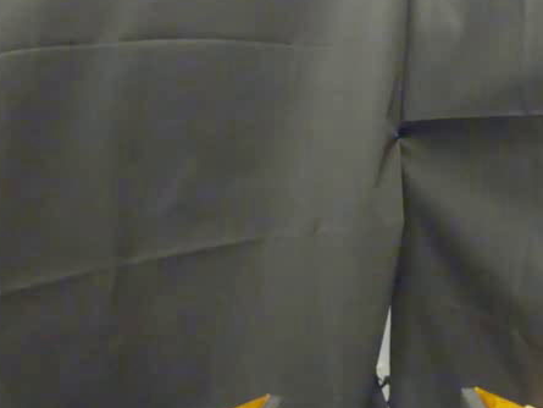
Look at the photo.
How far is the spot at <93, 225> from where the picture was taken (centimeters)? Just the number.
53.1

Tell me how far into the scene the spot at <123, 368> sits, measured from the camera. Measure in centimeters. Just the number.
55.0

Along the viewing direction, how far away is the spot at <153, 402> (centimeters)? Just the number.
56.2

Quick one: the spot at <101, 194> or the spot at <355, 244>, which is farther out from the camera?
spot at <355, 244>

